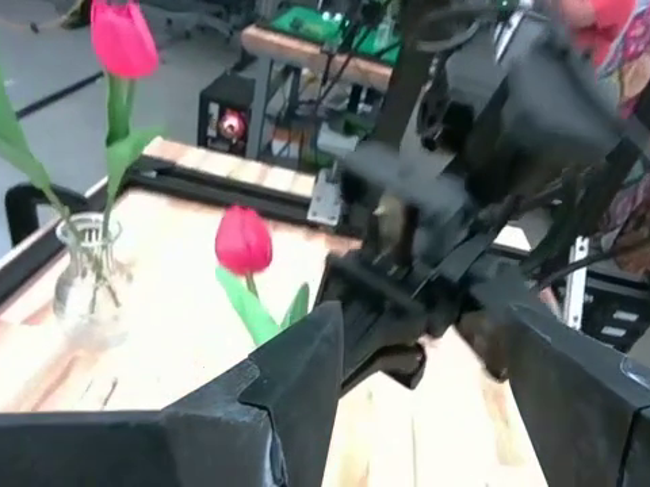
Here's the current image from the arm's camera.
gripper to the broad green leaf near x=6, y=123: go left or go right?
left
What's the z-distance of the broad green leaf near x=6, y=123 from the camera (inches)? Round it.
11
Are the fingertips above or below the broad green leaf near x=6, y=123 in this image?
below
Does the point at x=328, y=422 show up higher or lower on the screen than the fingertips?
lower
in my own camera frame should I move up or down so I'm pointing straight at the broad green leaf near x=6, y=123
up
